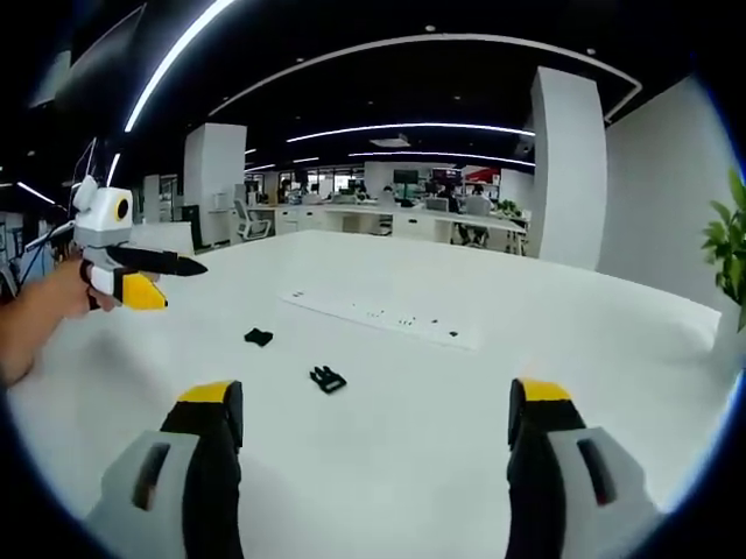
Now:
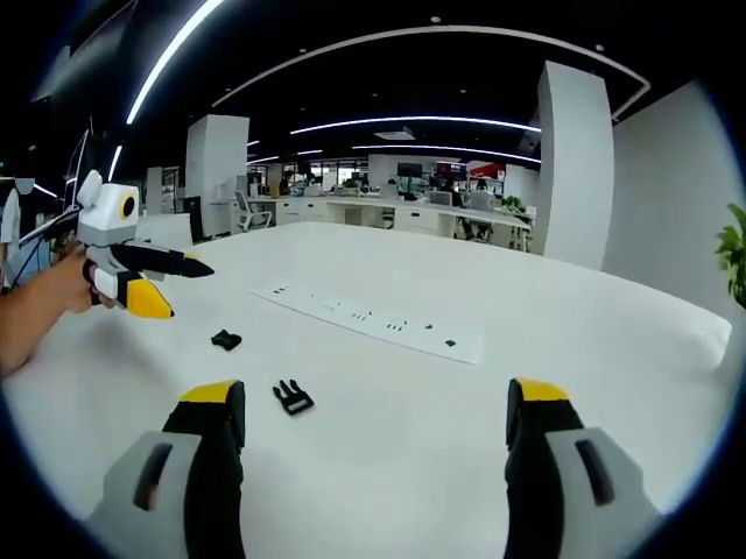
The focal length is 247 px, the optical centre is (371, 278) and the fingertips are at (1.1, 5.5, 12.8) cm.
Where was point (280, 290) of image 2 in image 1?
[298, 294]
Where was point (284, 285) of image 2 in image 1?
[301, 290]
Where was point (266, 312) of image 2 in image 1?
[289, 313]
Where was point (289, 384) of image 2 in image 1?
[323, 369]
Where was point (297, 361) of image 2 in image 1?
[325, 352]
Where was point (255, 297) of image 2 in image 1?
[277, 301]
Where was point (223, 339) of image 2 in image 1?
[255, 336]
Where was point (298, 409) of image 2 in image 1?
[333, 388]
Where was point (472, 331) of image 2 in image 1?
[473, 323]
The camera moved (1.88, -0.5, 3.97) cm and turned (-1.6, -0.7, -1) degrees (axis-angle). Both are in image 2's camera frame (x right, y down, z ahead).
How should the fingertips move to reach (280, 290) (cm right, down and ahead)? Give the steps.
Match in image 1: (298, 294)
Lens distortion: too large to triangulate
Depth by eye ≈ 32.5 cm
Right of the camera ≈ -12.7 cm
Down from the camera ≈ 1.7 cm
From the fingertips = (right, down, depth) - fingertips = (-12.7, 1.7, 32.5) - (1.1, 5.5, 12.8) = (-13.8, -3.8, 19.7) cm
Between the fingers? no
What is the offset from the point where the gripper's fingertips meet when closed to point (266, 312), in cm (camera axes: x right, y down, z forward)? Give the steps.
Match in image 1: (289, 313)
Lens distortion: too large to triangulate
Depth by eye ≈ 26.5 cm
Right of the camera ≈ -12.2 cm
Down from the camera ≈ 4.0 cm
From the fingertips = (right, down, depth) - fingertips = (-12.2, 4.0, 26.5) - (1.1, 5.5, 12.8) = (-13.3, -1.5, 13.7) cm
Between the fingers? no
